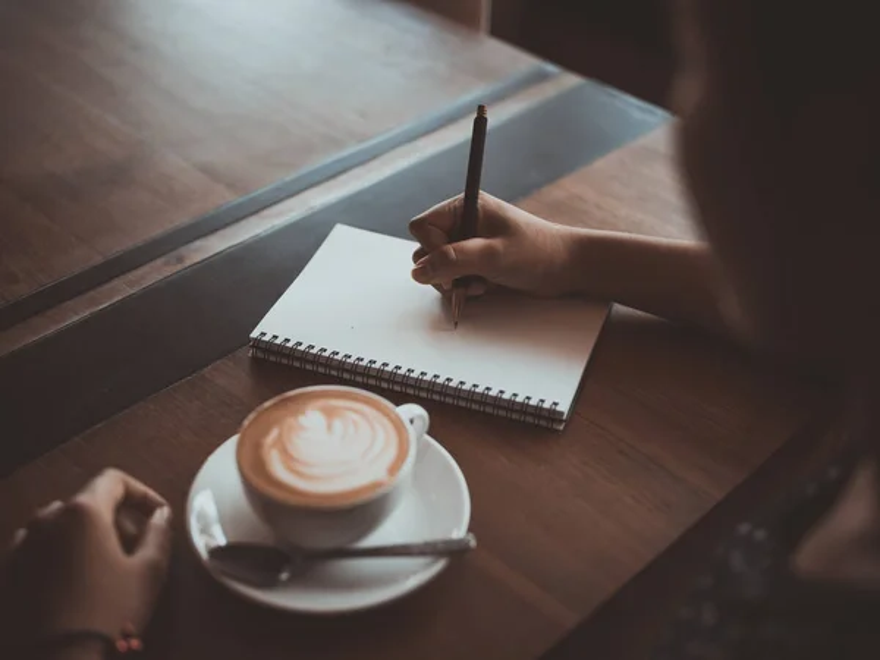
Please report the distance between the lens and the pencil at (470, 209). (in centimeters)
111.6 centimeters.
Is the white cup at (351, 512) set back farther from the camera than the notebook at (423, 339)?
No.
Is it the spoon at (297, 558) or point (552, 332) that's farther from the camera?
Point (552, 332).
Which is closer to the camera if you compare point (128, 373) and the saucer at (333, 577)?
The saucer at (333, 577).
